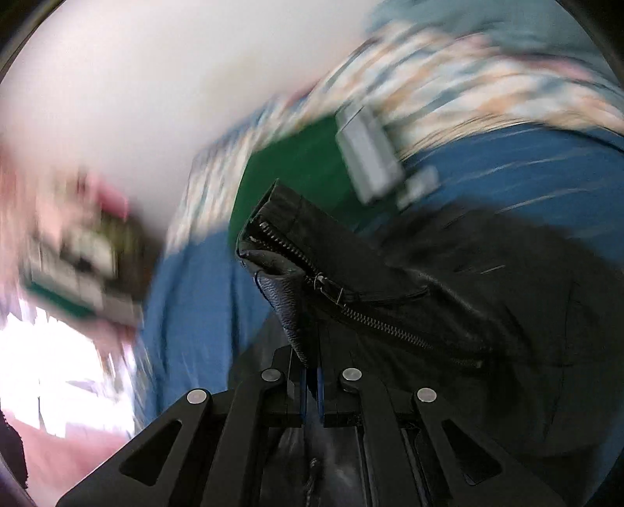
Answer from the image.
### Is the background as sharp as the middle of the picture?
No, it's blurry

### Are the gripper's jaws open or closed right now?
Closed or nearly closed

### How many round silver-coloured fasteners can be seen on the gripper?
There are four round silver-coloured fasteners on the gripper.

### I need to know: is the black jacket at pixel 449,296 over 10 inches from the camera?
No

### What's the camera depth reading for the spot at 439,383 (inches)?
5.6

